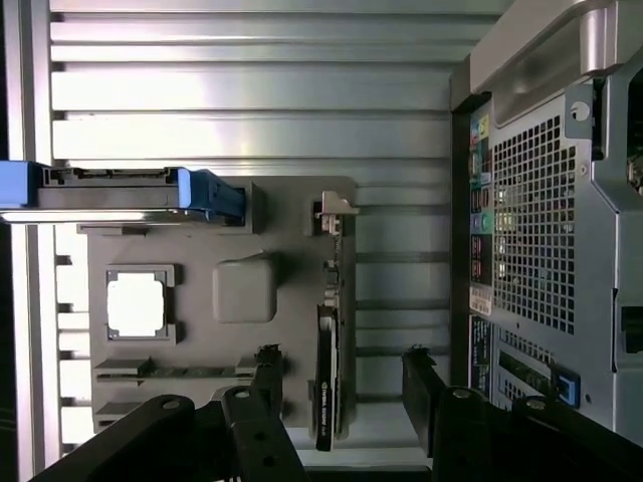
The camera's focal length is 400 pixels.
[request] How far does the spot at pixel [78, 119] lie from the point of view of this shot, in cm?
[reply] I'd say 32.8 centimeters.
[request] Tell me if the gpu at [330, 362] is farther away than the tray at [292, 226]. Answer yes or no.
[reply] no
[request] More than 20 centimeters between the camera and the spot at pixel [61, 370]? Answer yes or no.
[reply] yes
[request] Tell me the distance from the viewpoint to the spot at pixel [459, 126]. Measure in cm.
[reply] 31.2 centimeters from the camera.
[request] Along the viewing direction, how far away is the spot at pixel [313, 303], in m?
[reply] It's about 0.327 meters away.
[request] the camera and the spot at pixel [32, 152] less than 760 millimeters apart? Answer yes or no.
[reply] yes
